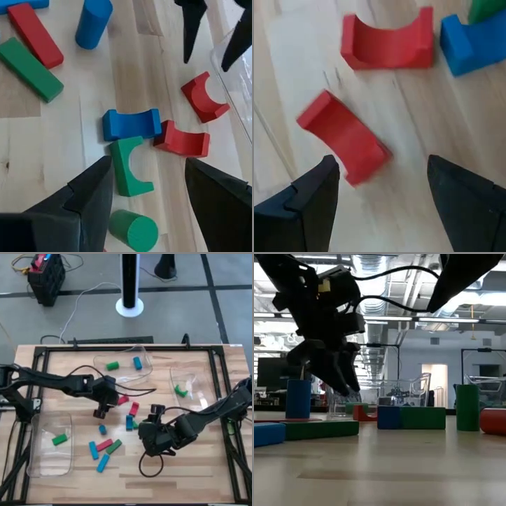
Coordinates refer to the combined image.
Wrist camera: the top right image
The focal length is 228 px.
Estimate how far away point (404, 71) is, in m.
0.170
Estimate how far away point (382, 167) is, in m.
0.163
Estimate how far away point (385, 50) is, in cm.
16.4
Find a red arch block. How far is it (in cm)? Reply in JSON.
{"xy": [343, 136], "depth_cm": 16.2}
